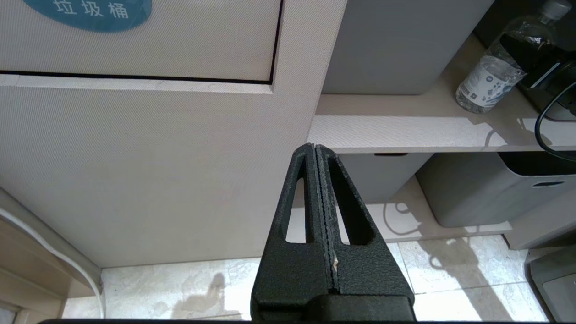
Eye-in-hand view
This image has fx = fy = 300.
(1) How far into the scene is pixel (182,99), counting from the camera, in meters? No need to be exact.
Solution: The depth is 0.29 m.
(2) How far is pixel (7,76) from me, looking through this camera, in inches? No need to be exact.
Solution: Maybe 10 in.
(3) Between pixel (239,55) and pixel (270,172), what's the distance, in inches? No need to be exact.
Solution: About 7 in, straight-line.
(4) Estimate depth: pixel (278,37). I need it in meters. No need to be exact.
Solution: The camera is 0.26 m from pixel (278,37).
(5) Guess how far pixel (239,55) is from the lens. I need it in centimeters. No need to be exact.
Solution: 27 cm from the camera.
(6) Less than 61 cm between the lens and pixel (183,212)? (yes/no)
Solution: yes
